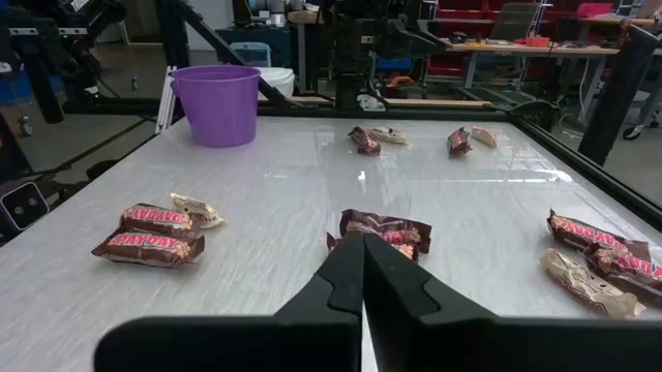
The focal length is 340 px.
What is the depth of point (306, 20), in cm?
248.1
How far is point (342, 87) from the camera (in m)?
0.72
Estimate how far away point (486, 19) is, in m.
3.46
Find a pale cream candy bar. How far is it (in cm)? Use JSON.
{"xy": [617, 303], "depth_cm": 27.1}
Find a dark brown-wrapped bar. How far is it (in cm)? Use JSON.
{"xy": [146, 217], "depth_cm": 34.6}
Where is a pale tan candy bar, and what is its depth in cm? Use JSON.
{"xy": [481, 133], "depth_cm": 62.5}
